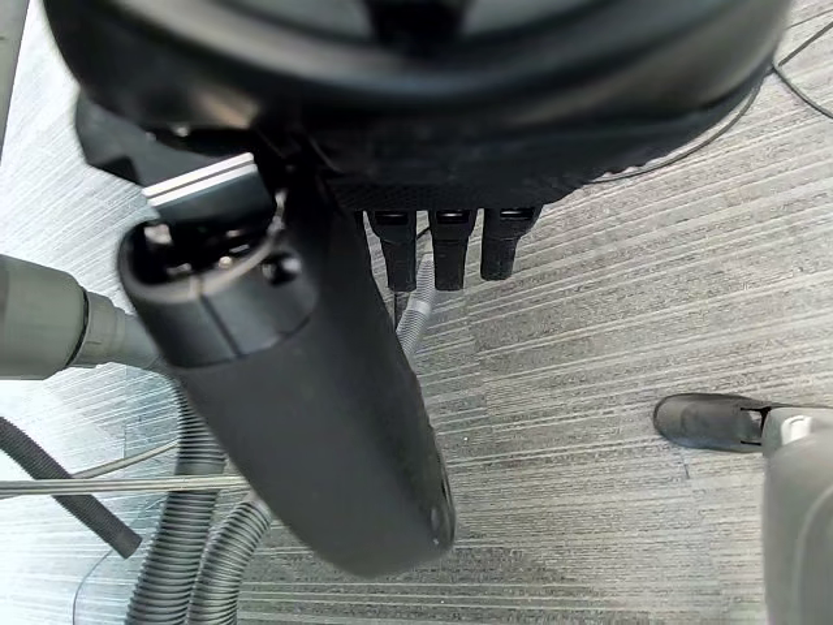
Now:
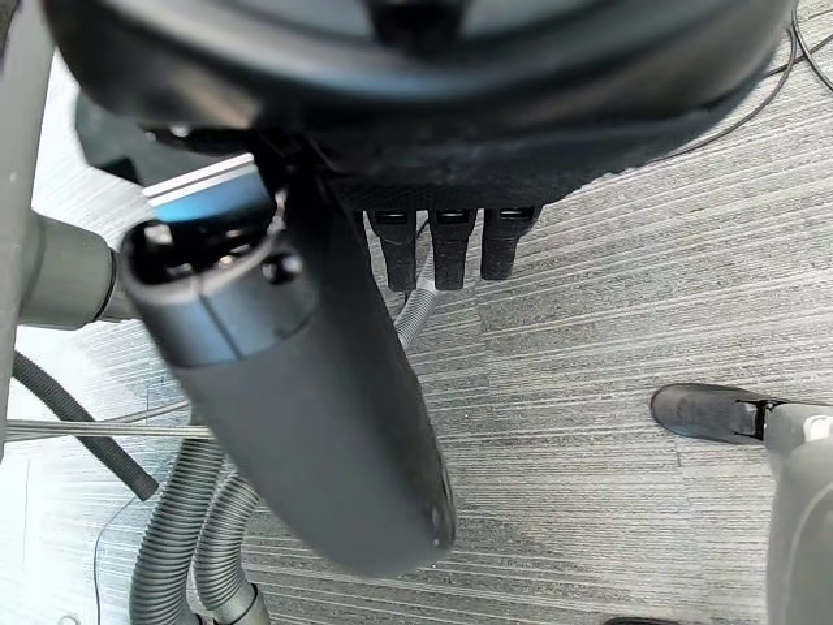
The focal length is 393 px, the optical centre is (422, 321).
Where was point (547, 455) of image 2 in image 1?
[552, 475]
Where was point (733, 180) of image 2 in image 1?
[715, 190]
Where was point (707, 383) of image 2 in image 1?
[708, 392]
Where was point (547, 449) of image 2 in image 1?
[551, 470]
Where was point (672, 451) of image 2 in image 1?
[679, 463]
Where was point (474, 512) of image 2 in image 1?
[480, 541]
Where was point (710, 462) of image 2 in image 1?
[718, 473]
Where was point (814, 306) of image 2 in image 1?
[806, 310]
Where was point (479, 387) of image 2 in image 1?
[477, 408]
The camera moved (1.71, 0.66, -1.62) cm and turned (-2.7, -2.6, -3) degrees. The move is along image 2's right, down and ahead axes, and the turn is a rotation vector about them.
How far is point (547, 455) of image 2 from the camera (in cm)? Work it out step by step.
Same point in image 1: (552, 475)
Lens distortion: small
With the camera's turn undone = (552, 475) rotated by (2.7, 2.6, 3) degrees = (562, 463)
Shift in x = 562 - 547 = 15 px
Pixels from centre = 562 - 422 = 140 px
Depth = (focal length * move right - pixels from centre * move ahead) / shift = (393 * 1.71 - 140 * (-1.62)) / 15 = (672.03 - (-226.8)) / 15 = 898.83 / 15 = 59.9 cm
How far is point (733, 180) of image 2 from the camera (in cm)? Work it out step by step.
Same point in image 1: (715, 190)
Lens distortion: small
With the camera's turn undone = (715, 190) rotated by (2.7, 2.6, 3) degrees = (756, 181)
Shift in x = 756 - 733 = 23 px
Pixels from centre = 756 - 422 = 334 px
Depth = (focal length * move right - pixels from centre * move ahead) / shift = (393 * 1.71 - 334 * (-1.62)) / 23 = (672.03 - (-541.08)) / 23 = 1213.11 / 23 = 52.7 cm
